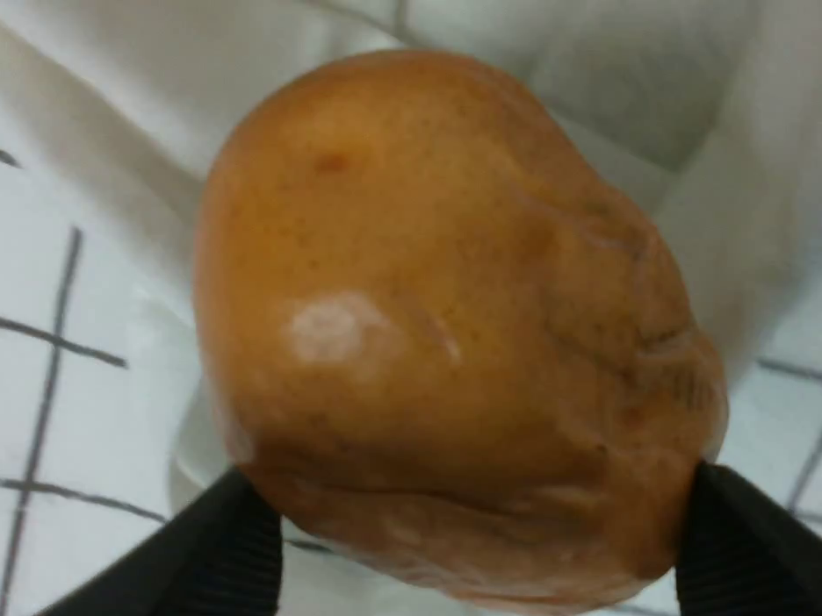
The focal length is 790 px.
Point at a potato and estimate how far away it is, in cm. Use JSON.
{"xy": [443, 333], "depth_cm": 8.4}
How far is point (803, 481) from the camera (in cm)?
20.9
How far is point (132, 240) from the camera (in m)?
0.185
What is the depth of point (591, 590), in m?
0.102
